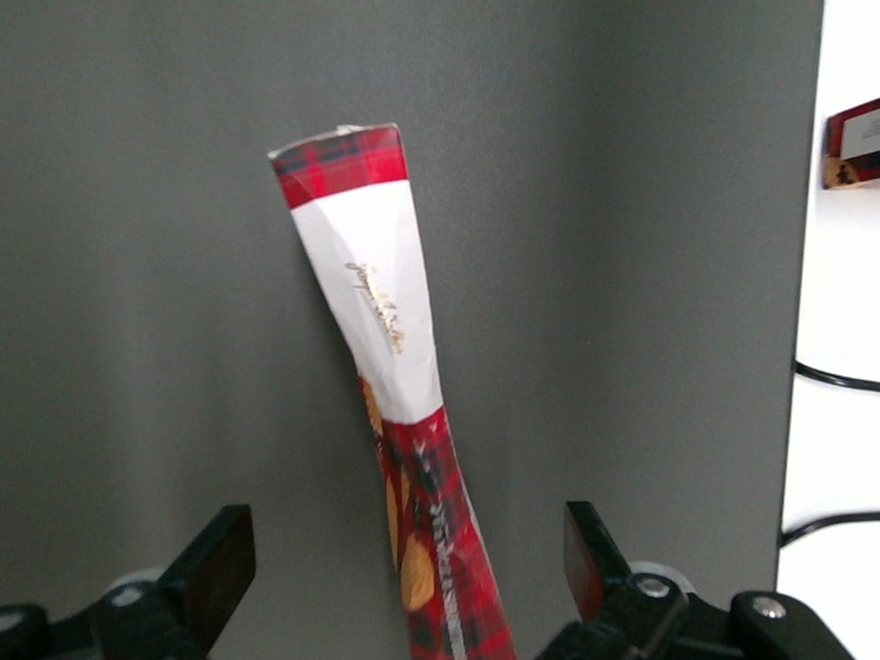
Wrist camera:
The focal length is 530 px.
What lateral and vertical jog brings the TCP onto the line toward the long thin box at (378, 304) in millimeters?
8 to the left, 62 up

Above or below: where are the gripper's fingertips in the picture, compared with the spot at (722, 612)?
above

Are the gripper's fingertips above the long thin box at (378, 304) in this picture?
no

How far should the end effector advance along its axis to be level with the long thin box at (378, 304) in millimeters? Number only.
7

